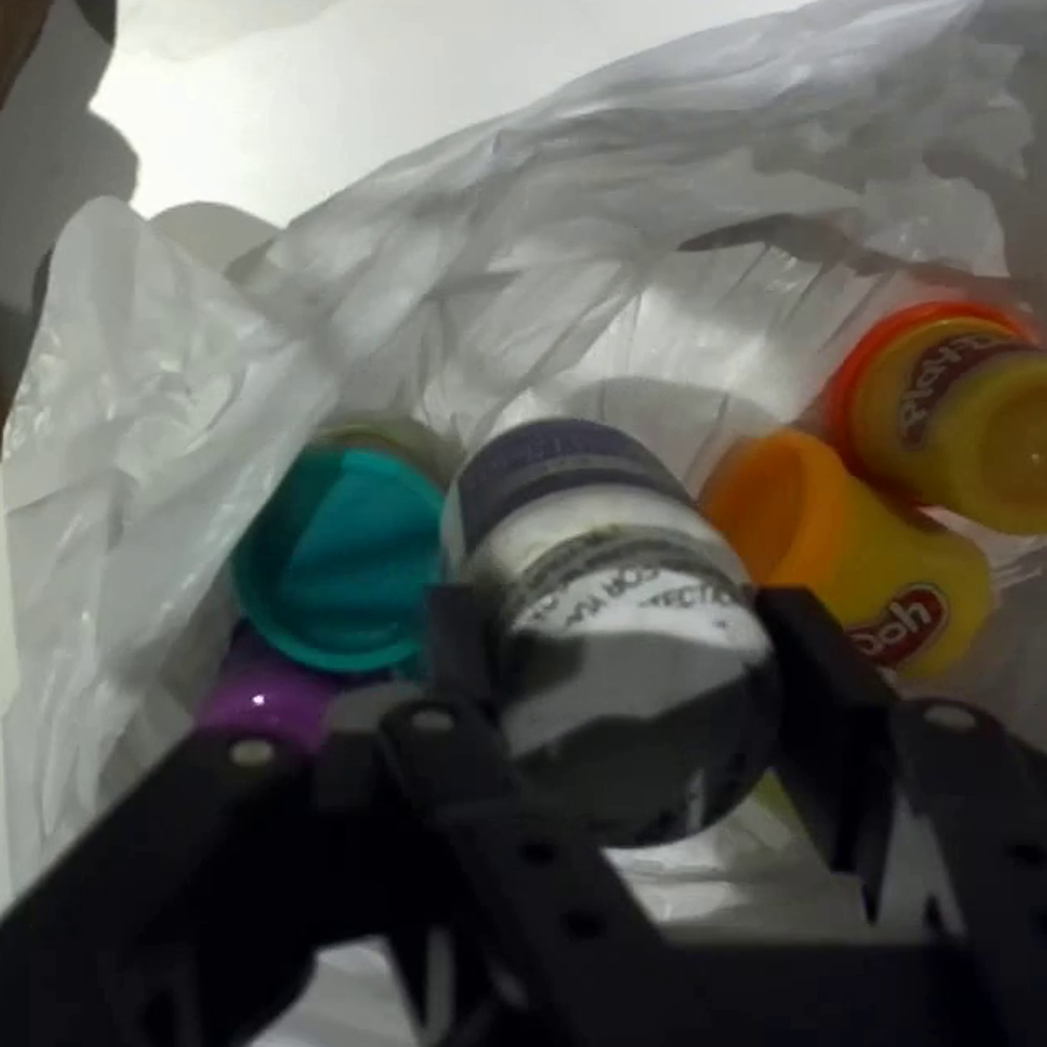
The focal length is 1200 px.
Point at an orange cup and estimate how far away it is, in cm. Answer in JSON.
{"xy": [824, 537], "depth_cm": 26.6}
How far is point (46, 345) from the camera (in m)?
0.280
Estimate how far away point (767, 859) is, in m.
0.322
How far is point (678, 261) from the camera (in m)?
0.292
